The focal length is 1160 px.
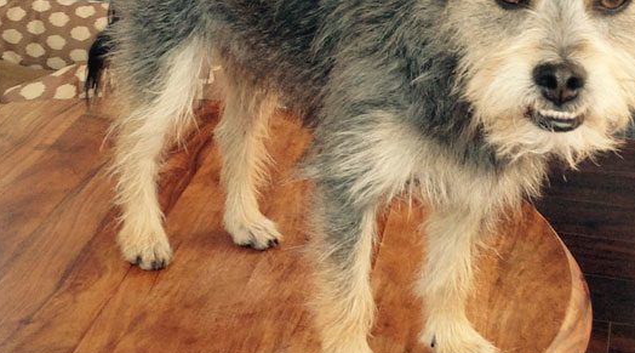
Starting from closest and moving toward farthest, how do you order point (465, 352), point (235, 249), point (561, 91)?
point (561, 91)
point (465, 352)
point (235, 249)

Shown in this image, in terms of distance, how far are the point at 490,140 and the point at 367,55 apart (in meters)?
0.20

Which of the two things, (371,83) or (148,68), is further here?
(148,68)

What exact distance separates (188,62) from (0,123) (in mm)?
523

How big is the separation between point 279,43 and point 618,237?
1.48m

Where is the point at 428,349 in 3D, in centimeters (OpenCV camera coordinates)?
(14, 23, 151)

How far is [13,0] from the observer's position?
10.6 feet

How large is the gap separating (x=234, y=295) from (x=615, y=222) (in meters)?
1.48

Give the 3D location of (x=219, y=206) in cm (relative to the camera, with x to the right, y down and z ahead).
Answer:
(-16, 5, 186)

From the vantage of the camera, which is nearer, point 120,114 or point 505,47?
point 505,47

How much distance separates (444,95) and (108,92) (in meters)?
0.83

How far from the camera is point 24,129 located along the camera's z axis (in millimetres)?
2015

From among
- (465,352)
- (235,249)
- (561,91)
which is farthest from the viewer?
(235,249)

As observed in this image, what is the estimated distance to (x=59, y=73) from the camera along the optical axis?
2779 mm

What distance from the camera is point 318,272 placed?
1.43 m

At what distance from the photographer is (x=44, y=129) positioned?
202 cm

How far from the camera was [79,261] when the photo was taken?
1675 millimetres

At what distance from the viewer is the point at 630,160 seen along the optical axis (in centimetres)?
313

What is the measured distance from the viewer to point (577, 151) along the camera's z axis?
4.27 feet

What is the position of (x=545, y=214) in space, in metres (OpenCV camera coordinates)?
(0.57, 0.09, 2.86)

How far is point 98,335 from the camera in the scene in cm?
151

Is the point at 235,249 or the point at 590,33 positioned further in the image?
the point at 235,249

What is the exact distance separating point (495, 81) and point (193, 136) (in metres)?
0.93
